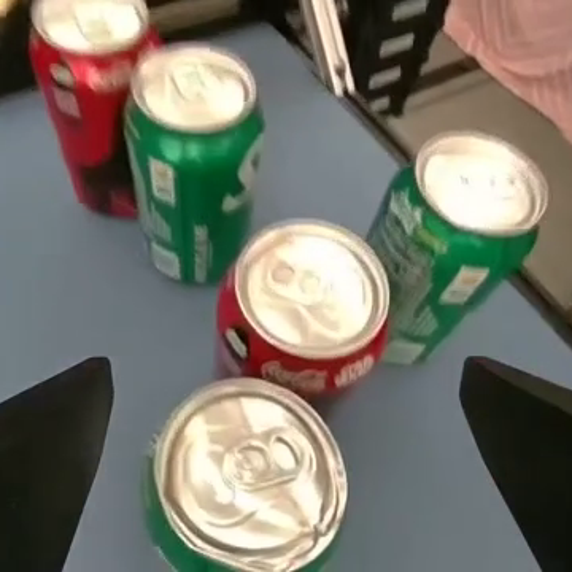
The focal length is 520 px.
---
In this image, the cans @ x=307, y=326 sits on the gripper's right.
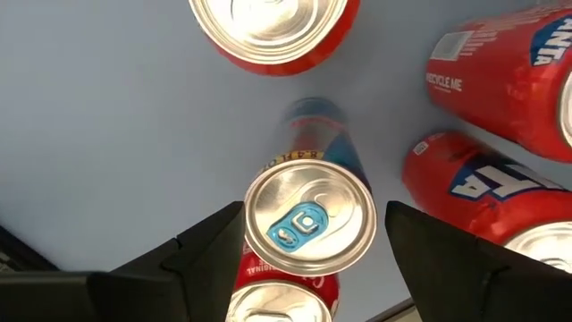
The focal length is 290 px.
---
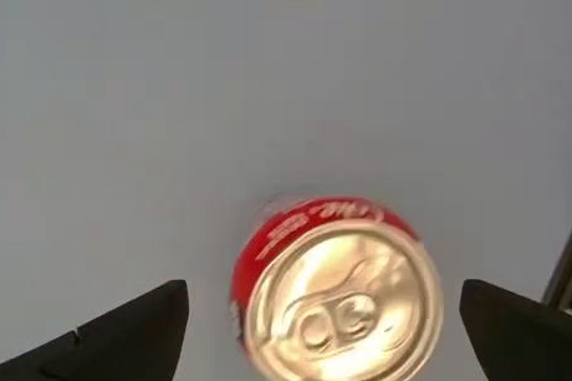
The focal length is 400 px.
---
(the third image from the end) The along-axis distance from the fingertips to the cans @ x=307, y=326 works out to 0.062 m.
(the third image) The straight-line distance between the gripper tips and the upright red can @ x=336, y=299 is 0.005 m.
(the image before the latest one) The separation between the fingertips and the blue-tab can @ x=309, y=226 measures 0.005 m.
